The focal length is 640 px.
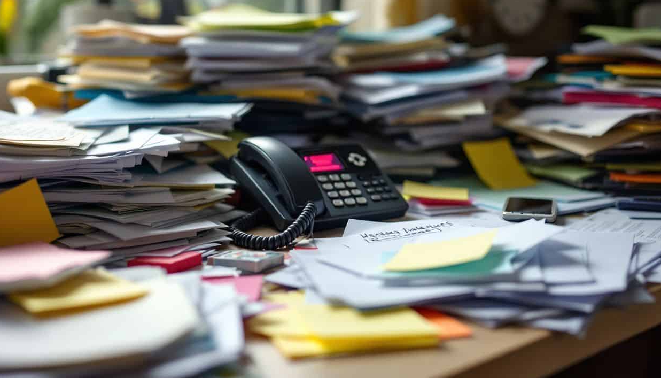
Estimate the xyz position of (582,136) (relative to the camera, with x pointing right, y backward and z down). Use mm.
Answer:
(443, -1121, -92)

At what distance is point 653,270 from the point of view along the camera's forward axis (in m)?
0.68

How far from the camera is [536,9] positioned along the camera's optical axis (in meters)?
1.96

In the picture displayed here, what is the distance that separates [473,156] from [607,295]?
604mm

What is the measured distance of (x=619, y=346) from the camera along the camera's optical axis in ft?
3.34

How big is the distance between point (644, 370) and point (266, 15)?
37.0 inches

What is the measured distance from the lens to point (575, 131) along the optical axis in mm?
1087

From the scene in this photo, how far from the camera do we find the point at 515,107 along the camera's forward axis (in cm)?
138

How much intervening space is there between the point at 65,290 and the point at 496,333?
0.37 meters

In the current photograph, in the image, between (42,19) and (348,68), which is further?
(42,19)

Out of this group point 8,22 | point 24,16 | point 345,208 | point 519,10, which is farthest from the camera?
point 24,16

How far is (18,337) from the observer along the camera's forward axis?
46 centimetres

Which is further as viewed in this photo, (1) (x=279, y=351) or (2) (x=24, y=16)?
(2) (x=24, y=16)

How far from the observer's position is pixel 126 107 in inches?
40.4

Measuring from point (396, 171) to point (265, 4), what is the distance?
3.77 feet

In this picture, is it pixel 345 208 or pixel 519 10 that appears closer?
pixel 345 208

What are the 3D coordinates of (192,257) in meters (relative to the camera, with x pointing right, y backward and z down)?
(-0.15, -0.71, 0.08)

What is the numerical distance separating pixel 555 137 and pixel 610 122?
0.11 meters

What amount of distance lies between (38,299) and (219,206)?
380mm

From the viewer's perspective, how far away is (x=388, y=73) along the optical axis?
3.96ft

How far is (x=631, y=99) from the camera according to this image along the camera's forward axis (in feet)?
3.58

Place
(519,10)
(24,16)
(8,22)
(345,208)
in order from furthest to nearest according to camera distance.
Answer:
(24,16)
(8,22)
(519,10)
(345,208)

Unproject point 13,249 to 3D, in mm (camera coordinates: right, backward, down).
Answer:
(-322, -652, 61)
